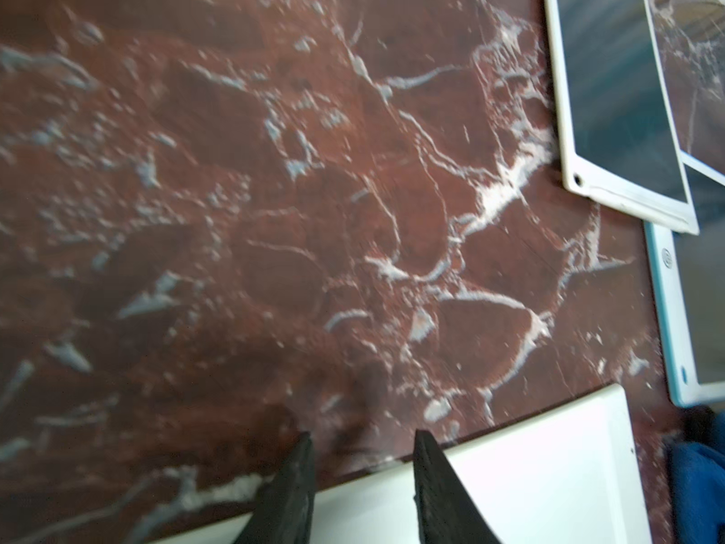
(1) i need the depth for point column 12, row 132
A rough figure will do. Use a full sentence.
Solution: The estimated depth of point column 12, row 132 from the camera is 3in.
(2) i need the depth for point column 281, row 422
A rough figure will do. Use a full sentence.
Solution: The estimated depth of point column 281, row 422 from the camera is 4in.
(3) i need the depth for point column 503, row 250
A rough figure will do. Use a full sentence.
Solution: The estimated depth of point column 503, row 250 from the camera is 6in.
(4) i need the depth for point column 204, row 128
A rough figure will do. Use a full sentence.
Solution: The estimated depth of point column 204, row 128 from the camera is 4in.
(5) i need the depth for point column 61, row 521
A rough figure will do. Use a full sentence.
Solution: The estimated depth of point column 61, row 521 from the camera is 3in.
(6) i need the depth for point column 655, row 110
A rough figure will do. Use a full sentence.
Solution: The estimated depth of point column 655, row 110 from the camera is 9in.
